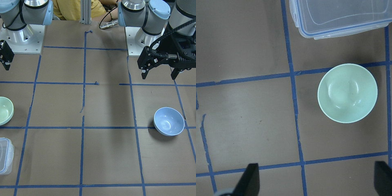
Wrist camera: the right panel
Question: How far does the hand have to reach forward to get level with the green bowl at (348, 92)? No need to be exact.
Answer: 13 inches

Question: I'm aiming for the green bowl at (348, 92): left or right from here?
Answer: right

